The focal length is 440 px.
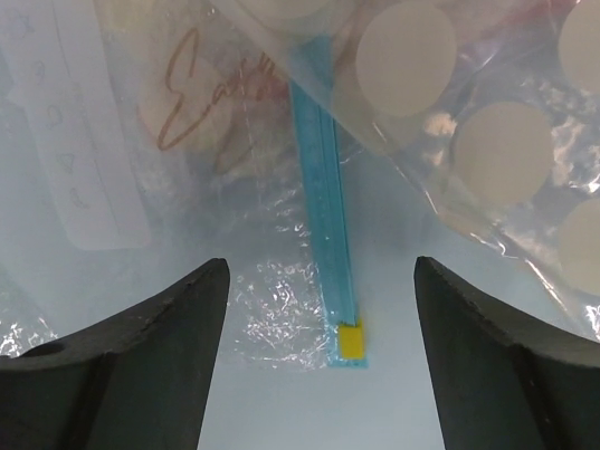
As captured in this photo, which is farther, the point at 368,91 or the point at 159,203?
the point at 159,203

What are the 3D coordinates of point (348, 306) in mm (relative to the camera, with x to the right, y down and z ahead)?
(18, 29, 162)

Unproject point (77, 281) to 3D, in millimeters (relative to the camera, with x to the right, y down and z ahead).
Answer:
(-87, 22, 177)

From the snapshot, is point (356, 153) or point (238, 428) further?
point (238, 428)

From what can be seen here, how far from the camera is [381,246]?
15.3 centimetres

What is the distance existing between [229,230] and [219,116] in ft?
0.134

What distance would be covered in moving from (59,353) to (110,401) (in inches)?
0.43

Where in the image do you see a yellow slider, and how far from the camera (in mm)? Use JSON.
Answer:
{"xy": [351, 342], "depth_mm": 167}

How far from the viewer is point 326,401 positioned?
7.13 inches

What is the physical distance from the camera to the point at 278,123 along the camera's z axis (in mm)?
140

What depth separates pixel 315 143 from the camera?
0.140 meters

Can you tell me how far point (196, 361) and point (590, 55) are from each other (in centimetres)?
13.8

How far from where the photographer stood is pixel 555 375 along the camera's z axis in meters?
0.060

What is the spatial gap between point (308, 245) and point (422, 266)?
0.132 feet

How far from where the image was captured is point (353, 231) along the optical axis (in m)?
0.152

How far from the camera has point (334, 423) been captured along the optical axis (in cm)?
18.5

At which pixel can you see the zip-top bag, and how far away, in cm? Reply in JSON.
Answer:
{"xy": [232, 212], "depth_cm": 15.6}

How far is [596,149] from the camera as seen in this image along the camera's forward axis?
0.415 feet

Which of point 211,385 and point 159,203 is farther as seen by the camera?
point 211,385
